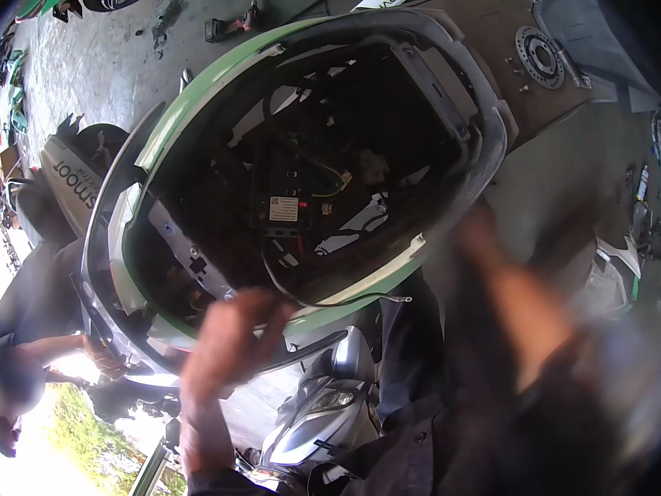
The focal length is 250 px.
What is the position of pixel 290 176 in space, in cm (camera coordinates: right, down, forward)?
(-5.9, -10.8, 36.8)

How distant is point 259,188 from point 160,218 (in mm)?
151

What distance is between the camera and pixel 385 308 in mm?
665

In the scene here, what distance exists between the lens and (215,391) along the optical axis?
7.60 inches

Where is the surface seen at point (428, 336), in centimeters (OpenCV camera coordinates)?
(22.9, 20.2, 53.1)

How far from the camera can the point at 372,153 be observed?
1.633 ft

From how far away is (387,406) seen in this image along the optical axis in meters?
0.439

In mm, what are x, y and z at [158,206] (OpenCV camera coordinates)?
(-228, -58, 278)

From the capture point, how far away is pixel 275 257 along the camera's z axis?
16.94 inches

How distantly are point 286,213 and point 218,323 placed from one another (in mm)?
193

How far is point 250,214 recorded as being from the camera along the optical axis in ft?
1.205

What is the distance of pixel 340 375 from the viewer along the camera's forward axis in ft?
3.065

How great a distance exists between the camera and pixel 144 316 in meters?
0.327

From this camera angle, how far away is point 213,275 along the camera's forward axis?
12.51 inches
